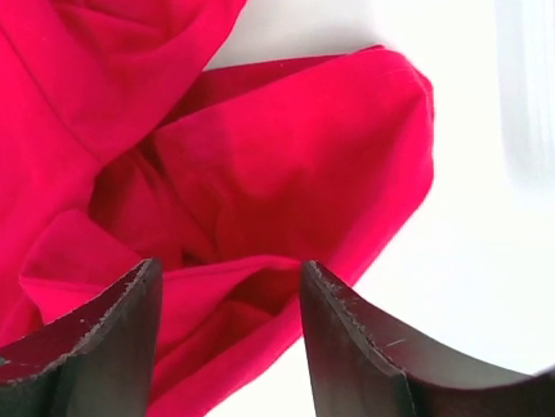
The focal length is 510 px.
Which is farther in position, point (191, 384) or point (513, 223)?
point (513, 223)

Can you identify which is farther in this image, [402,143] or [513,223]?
[513,223]

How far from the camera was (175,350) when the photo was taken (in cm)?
19.4

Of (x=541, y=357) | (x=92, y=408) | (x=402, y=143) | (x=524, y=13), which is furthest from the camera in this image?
(x=541, y=357)

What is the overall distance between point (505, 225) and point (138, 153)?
0.20 metres

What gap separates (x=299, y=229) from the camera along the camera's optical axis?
0.742ft

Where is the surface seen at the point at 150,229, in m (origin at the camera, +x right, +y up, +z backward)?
(-0.057, -0.010, -0.221)

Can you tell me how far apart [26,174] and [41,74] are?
40mm

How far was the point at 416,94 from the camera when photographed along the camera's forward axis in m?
0.21

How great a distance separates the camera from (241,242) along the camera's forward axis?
0.766 ft

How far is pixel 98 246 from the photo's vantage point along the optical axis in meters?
0.20

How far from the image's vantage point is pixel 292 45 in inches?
9.46

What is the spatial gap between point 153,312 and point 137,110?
0.357 feet

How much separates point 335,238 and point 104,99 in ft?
0.37

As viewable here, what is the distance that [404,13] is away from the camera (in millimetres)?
242

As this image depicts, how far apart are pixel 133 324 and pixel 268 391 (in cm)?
21.3

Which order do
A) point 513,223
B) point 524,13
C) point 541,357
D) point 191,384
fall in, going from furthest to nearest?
point 541,357, point 513,223, point 524,13, point 191,384

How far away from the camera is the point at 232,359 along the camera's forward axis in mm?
188

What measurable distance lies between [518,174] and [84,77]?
220mm

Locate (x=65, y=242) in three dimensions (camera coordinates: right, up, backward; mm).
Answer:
(-85, -14, -195)

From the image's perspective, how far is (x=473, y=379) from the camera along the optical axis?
67mm

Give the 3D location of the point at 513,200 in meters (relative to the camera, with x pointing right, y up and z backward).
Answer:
(0.125, 0.004, -0.278)

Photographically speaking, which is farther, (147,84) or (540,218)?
(540,218)
